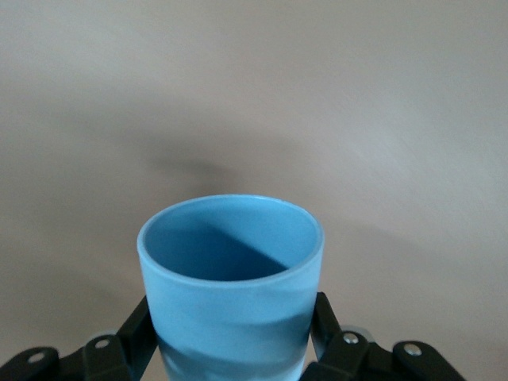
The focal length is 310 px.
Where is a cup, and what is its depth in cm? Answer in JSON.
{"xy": [230, 261], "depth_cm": 17.3}
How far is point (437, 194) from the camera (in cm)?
25.3
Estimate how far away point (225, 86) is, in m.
0.259
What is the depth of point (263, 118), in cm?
26.0
